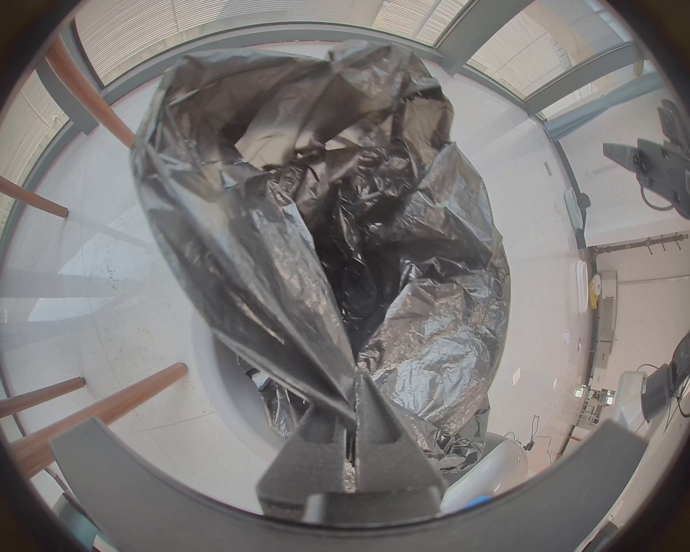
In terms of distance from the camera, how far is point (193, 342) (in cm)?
26.1

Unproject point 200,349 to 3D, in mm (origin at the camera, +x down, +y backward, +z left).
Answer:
(129, -263, 250)

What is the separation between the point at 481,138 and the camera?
543 millimetres

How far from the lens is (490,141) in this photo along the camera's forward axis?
0.564 m

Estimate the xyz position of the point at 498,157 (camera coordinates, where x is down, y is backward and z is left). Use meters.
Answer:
(-0.504, -0.567, -0.656)

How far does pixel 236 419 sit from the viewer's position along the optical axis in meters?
0.266

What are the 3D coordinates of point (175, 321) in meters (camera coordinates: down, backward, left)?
(0.082, -0.255, 0.300)

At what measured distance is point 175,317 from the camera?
0.842 ft

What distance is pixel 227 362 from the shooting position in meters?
0.271

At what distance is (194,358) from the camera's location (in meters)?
0.258

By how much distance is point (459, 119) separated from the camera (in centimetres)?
51.3

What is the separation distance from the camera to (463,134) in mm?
506
